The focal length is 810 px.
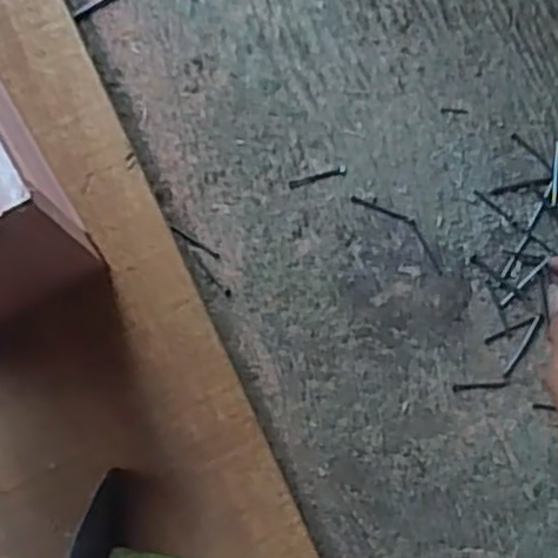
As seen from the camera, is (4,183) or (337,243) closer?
(4,183)

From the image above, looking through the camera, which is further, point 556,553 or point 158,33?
point 158,33

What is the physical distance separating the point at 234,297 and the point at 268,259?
3.4 cm

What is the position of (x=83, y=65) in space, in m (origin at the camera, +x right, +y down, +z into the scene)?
(-0.111, -0.123, 0.518)

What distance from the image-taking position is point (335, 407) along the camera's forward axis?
51.8 centimetres

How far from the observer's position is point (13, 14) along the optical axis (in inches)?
20.51

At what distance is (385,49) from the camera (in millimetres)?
556

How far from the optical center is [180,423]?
19.00 inches

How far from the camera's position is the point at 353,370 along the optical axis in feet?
1.711

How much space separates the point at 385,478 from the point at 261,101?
0.259 meters

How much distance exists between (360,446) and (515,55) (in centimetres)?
28.4

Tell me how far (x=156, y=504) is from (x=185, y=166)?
0.706ft

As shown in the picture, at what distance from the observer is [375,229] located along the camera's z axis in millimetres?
537

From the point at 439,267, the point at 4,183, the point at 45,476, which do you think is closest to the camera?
the point at 4,183

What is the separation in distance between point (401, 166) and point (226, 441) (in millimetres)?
214

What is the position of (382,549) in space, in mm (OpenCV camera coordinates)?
(67, 176, 506)

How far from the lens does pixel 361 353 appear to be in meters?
0.524

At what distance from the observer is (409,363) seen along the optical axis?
1.718 feet

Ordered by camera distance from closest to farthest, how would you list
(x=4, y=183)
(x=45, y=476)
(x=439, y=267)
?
(x=4, y=183) → (x=45, y=476) → (x=439, y=267)

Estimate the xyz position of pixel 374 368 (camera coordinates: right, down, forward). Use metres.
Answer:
(0.063, 0.059, 0.523)

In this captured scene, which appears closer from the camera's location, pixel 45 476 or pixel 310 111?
pixel 45 476

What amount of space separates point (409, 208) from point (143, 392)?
208 mm

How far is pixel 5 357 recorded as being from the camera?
48.8cm
